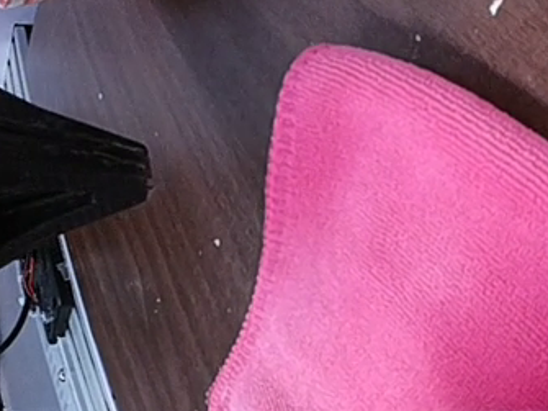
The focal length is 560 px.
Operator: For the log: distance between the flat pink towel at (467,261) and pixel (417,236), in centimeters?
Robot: approx 1.4 cm
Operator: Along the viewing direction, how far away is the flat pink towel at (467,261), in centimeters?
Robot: The depth is 10.6 cm.
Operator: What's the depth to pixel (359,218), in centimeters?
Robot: Somewhere near 13.0 cm.
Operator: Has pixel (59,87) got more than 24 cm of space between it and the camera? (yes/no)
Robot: Yes.
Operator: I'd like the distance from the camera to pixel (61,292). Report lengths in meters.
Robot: 0.357 m.
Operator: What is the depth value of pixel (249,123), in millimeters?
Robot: 176 mm or so.
